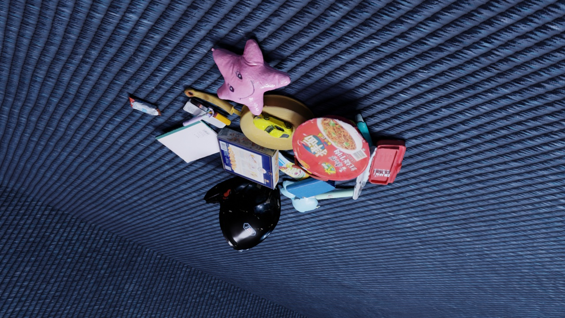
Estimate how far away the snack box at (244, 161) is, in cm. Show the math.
Edges: (218, 146), (278, 170)
Actual span across the view ≈ 19.5 cm
Apparent span = √((278 − 218)² + (170 − 146)²) = 65 px
Focal length ≈ 410 px
Distance = focal length × actual span / apparent span = 410 × 19.5 / 65 = 123.0 cm
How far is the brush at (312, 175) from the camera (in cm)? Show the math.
Edges: (294, 156), (327, 180)
Actual span across the view ≈ 11.6 cm
Apparent span = √((327 − 294)² + (180 − 156)²) = 41 px
Distance = focal length × actual span / apparent span = 410 × 11.6 / 41 = 116.0 cm
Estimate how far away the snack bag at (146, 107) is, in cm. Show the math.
Edges: (130, 102), (161, 113)
Actual span across the view ≈ 9.7 cm
Apparent span = √((161 − 130)² + (113 − 102)²) = 33 px
Distance = focal length × actual span / apparent span = 410 × 9.7 / 33 = 120.5 cm
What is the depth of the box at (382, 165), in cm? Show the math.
Edges: (391, 139), (356, 199)
Actual span across the view ≈ 18.6 cm
Apparent span = √((391 − 356)² + (199 − 139)²) = 69 px
Distance = focal length × actual span / apparent span = 410 × 18.6 / 69 = 110.5 cm
